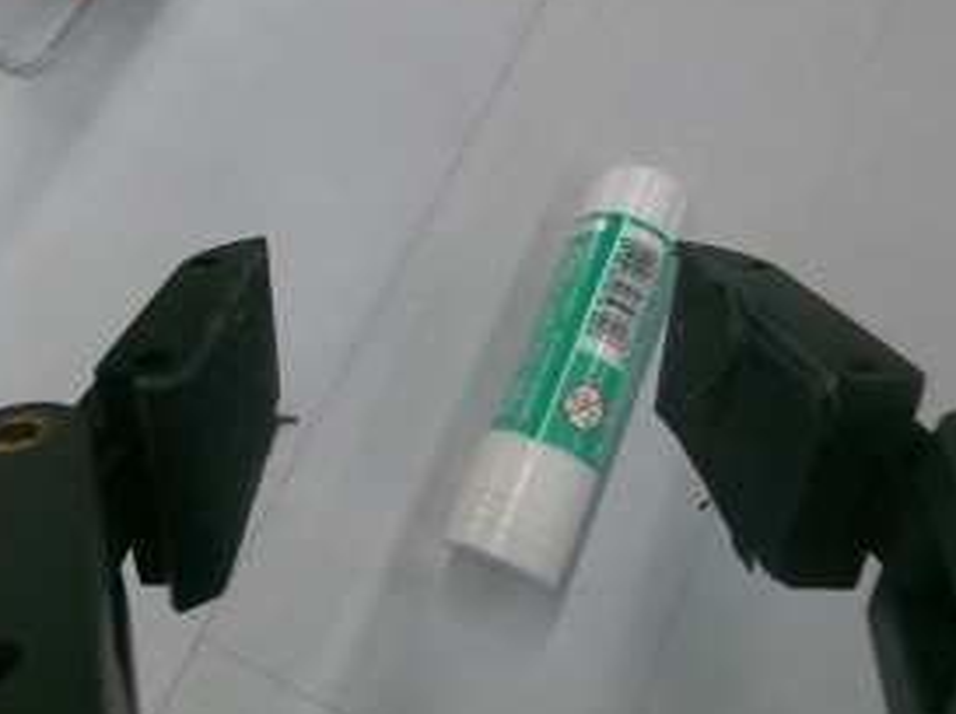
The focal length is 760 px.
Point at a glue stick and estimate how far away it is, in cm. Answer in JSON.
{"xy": [516, 519], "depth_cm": 15.0}
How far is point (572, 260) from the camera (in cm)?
17.0
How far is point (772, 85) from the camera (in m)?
0.21
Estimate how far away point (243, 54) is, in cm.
21.9
